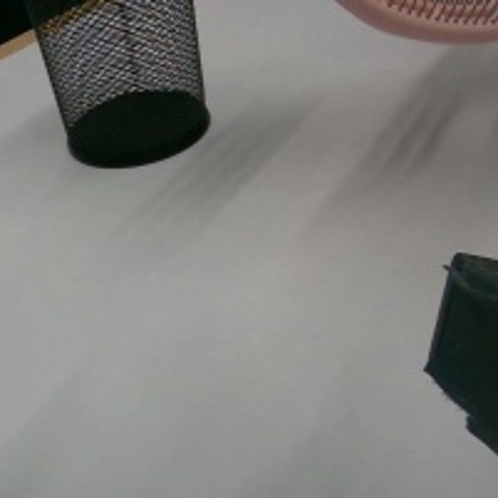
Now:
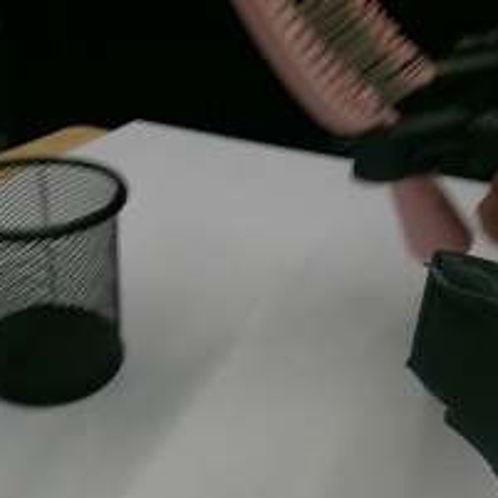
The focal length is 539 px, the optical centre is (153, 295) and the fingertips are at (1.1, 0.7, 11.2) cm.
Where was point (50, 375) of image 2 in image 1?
[137, 137]
